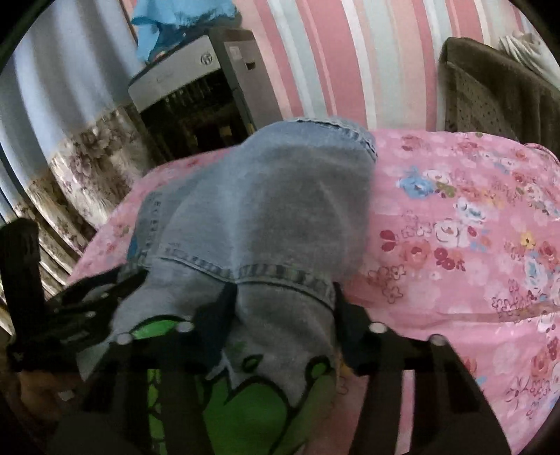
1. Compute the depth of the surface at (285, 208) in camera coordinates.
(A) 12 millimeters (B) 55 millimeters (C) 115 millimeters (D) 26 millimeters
(C)
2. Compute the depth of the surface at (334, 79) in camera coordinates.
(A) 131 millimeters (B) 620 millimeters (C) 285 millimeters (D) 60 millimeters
(B)
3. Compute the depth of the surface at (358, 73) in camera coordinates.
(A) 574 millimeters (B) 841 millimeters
(A)
